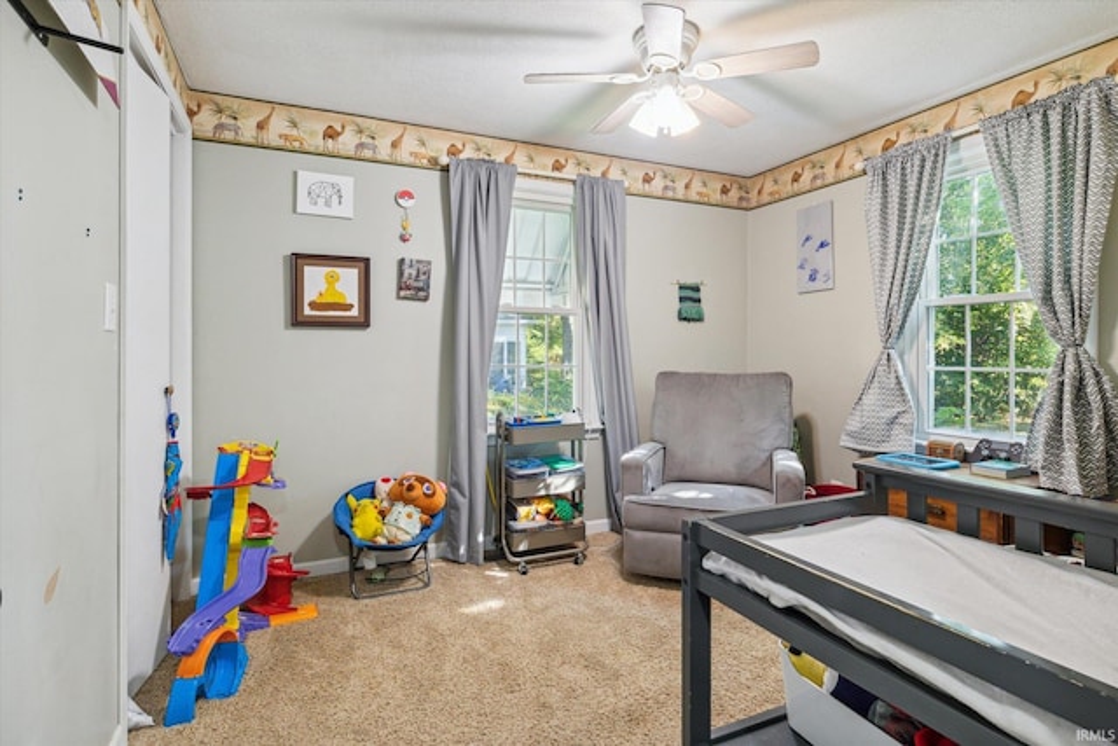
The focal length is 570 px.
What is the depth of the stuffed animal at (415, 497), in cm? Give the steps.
Opposite edges: (392, 483), (444, 508)
Physical span ≈ 28.8 cm
Span in pixels = √((444 - 392)² + (508 - 483)²) = 58 px
Depth = focal length · physical span / span in pixels = 570 · 28.8 / 58 = 283.0 cm
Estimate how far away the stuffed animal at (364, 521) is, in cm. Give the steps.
Opposite edges: (347, 495), (379, 543)
Physical span ≈ 27.4 cm
Span in pixels = √((379 - 347)² + (543 - 495)²) = 58 px
Depth = focal length · physical span / span in pixels = 570 · 27.4 / 58 = 269.3 cm
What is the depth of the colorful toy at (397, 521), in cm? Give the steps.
Opposite edges: (374, 540), (426, 517)
Physical span ≈ 27.3 cm
Span in pixels = √((426 - 374)² + (540 - 517)²) = 57 px
Depth = focal length · physical span / span in pixels = 570 · 27.3 / 57 = 273.0 cm
